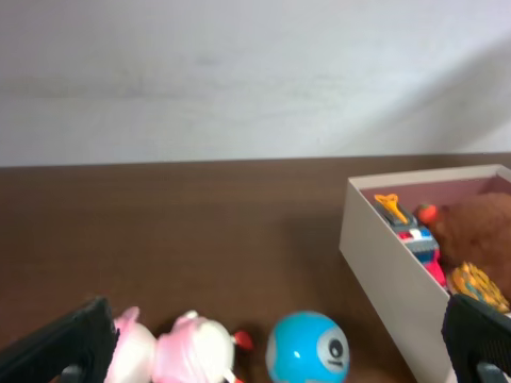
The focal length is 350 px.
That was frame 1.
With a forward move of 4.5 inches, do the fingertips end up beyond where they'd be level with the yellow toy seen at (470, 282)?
no
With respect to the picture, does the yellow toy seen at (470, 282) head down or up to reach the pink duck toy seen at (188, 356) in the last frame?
down
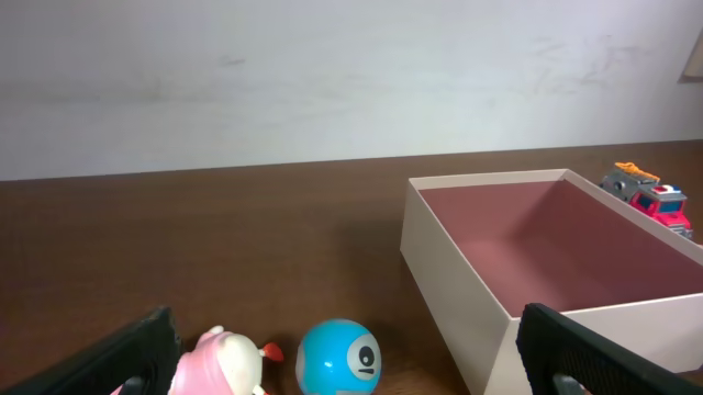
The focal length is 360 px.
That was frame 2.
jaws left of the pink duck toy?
no
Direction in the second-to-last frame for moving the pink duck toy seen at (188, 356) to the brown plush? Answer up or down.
up
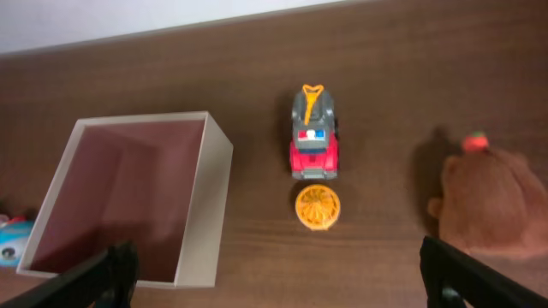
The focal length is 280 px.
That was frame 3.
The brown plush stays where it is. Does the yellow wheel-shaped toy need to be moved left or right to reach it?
right
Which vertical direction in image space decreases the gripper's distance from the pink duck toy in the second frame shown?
down
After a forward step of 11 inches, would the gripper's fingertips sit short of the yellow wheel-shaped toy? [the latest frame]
no
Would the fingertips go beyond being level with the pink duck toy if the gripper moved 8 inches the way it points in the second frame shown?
yes
